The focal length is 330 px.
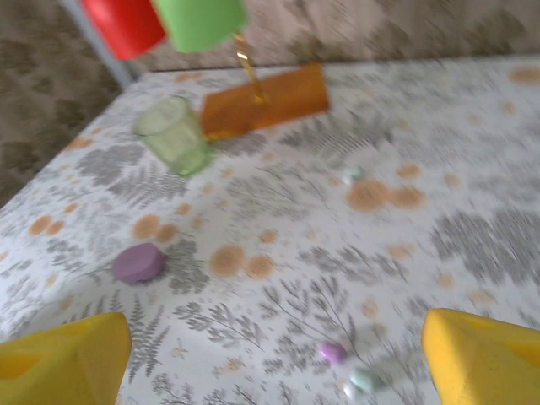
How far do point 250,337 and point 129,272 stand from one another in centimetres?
16.1

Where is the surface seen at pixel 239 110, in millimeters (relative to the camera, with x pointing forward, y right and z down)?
(530, -53, -147)

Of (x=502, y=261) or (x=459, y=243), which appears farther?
(x=459, y=243)

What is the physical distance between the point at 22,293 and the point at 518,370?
54.5 centimetres

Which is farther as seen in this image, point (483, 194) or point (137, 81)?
point (137, 81)

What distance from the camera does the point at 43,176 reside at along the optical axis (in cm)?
62.9

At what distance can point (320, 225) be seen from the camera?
36.2 centimetres

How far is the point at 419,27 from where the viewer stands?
0.478 meters

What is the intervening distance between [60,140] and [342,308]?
29.33 inches

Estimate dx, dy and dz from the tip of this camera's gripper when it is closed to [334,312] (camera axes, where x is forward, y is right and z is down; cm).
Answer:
(20.4, 5.5, 6.4)

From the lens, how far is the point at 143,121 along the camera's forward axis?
0.455 meters

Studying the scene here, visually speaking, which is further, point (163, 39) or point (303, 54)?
point (303, 54)

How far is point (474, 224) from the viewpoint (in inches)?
12.18

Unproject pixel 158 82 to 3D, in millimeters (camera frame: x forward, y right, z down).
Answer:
(747, -261, -274)

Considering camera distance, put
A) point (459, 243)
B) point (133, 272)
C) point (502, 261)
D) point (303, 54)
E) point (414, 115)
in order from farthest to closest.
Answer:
point (303, 54)
point (414, 115)
point (133, 272)
point (459, 243)
point (502, 261)

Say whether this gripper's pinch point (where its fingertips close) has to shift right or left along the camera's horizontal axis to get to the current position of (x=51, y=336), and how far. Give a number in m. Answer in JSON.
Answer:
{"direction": "left", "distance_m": 0.053}

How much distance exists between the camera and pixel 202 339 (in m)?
0.318

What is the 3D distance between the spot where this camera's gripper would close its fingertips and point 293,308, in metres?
0.228

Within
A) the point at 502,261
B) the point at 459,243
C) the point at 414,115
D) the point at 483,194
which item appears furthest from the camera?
the point at 414,115

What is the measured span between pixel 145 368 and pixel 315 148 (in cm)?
32.2

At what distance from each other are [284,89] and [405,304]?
0.377 meters

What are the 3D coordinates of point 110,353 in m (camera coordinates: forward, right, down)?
(0.084, -0.042, 0.039)

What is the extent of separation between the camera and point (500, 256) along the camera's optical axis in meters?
0.283

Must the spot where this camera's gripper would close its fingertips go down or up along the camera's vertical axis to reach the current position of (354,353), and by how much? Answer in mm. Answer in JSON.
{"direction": "down", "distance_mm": 89}

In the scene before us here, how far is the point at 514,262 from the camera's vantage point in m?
0.277

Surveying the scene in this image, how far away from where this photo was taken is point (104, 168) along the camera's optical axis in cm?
57.9
